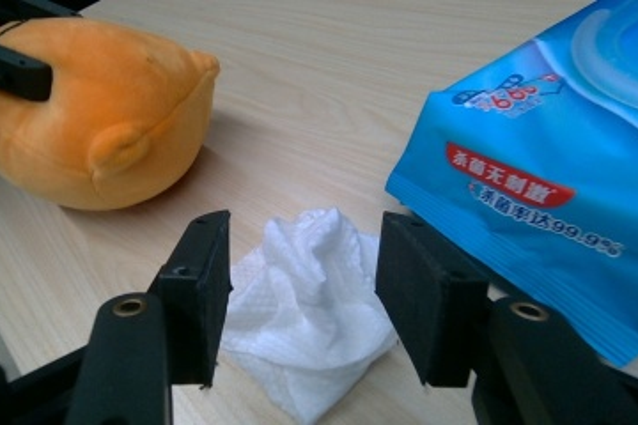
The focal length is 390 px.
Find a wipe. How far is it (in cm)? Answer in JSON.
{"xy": [309, 301], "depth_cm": 14.9}
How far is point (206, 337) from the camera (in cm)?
7.2
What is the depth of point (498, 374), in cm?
6.5
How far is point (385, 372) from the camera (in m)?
0.15
